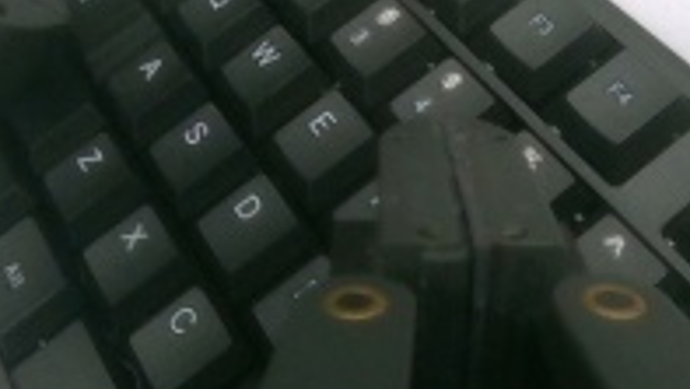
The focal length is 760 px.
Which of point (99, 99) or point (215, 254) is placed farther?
point (99, 99)

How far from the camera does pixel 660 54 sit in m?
0.122

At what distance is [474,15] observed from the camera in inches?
5.25

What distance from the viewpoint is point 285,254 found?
4.90 inches

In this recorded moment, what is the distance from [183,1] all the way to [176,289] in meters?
0.061

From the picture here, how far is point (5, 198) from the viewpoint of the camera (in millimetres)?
144

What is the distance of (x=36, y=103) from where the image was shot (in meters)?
0.150

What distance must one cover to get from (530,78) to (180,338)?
7.1 cm

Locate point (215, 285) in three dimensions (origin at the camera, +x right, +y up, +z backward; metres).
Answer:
(-0.021, -0.015, -0.129)

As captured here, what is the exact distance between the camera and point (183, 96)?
0.468 ft

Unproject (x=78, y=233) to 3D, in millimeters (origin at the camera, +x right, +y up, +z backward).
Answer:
(-47, -7, -136)

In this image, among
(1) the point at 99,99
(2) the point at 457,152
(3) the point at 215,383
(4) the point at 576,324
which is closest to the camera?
(4) the point at 576,324

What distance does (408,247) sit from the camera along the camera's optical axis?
0.075 m

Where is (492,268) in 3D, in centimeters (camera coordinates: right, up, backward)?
(1.4, -0.7, -7.5)

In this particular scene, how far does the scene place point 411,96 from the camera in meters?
0.128

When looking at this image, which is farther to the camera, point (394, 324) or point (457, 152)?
point (457, 152)

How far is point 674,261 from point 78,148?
0.104m

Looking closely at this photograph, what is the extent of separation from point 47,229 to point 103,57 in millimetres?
36

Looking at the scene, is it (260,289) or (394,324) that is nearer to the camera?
(394,324)

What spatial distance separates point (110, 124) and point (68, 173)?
0.042 feet

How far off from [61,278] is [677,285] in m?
0.100

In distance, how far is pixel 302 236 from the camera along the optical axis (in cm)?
12.5

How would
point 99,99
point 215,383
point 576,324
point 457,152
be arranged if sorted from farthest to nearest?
1. point 99,99
2. point 215,383
3. point 457,152
4. point 576,324
